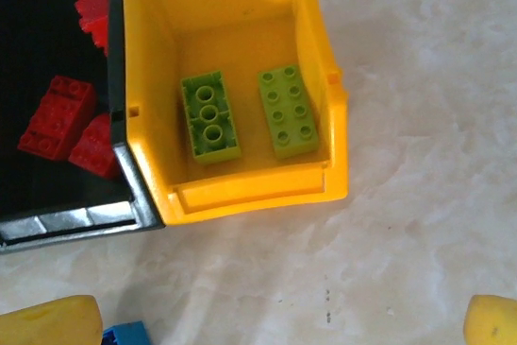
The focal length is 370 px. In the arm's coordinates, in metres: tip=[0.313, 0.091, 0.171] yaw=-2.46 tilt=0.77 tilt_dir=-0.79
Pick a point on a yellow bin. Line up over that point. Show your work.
Yellow bin: pixel (229, 8)
Going straight down, the gripper lands at: (305, 301)
Error right in the image: about -0.054 m
Error up in the image: about 0.222 m
Image right, in the arm's axes = (cos(yaw), sin(yaw)) = (cos(-2.46), sin(-2.46)) = (-0.777, -0.630)
Image up, in the arm's axes = (-sin(yaw), cos(yaw)) = (0.630, -0.777)
Move = error right * image right + error up * image up = -0.054 * (-0.777, -0.630) + 0.222 * (0.630, -0.777) = (0.182, -0.138) m
Target = tip + move = (0.313, 0.091) + (0.182, -0.138) = (0.495, -0.047) m
Length of the move = sqrt(0.182^2 + (-0.138)^2) = 0.228 m
Lined up before moving (within 0.02 m)? 0.228 >= 0.02, so no
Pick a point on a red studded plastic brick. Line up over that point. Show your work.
Red studded plastic brick: pixel (59, 120)
Going straight down, the gripper lands at: (305, 301)
Error right in the image: about -0.176 m
Error up in the image: about 0.127 m
Image right, in the arm's axes = (cos(yaw), sin(yaw)) = (cos(-2.46), sin(-2.46)) = (-0.777, -0.630)
Image up, in the arm's axes = (-sin(yaw), cos(yaw)) = (0.630, -0.777)
Move = error right * image right + error up * image up = -0.176 * (-0.777, -0.630) + 0.127 * (0.630, -0.777) = (0.217, 0.012) m
Target = tip + move = (0.313, 0.091) + (0.217, 0.012) = (0.530, 0.103) m
Length of the move = sqrt(0.217^2 + 0.012^2) = 0.217 m
Lined up before moving (within 0.02 m)? 0.217 >= 0.02, so no
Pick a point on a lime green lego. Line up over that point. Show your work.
Lime green lego: pixel (284, 94)
Going straight down, the gripper lands at: (305, 301)
Error right in the image: about -0.011 m
Error up in the image: about 0.143 m
Image right, in the arm's axes = (cos(yaw), sin(yaw)) = (cos(-2.46), sin(-2.46)) = (-0.777, -0.630)
Image up, in the arm's axes = (-sin(yaw), cos(yaw)) = (0.630, -0.777)
Move = error right * image right + error up * image up = -0.011 * (-0.777, -0.630) + 0.143 * (0.630, -0.777) = (0.099, -0.104) m
Target = tip + move = (0.313, 0.091) + (0.099, -0.104) = (0.412, -0.013) m
Length of the move = sqrt(0.099^2 + (-0.104)^2) = 0.144 m
Lined up before moving (within 0.02 m)? 0.144 >= 0.02, so no
